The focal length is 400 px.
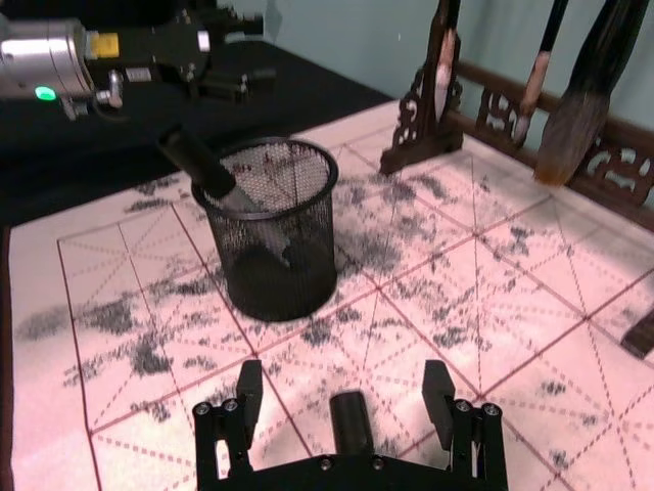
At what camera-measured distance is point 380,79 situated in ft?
1.886

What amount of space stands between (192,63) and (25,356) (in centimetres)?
24.4

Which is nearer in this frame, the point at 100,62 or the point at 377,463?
the point at 377,463

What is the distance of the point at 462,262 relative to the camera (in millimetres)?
311

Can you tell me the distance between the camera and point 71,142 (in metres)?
0.497

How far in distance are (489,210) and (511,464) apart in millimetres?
216

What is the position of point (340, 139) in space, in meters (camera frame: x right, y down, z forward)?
(0.019, -0.123, 0.468)

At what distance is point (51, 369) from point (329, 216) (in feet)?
0.672

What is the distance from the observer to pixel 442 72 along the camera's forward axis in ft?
1.100

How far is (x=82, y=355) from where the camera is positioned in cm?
26.4

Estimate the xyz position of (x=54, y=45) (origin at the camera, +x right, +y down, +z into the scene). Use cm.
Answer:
(-20.3, -15.0, 29.9)

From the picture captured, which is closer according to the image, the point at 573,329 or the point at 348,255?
the point at 573,329

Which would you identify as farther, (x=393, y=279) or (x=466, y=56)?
(x=466, y=56)

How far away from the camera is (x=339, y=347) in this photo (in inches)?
10.29

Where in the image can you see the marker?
(349,421)

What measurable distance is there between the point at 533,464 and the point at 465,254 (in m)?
0.155

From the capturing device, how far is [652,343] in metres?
0.235

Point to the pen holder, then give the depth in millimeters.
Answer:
[277, 257], 242 millimeters

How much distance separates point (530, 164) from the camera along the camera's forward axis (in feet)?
1.023
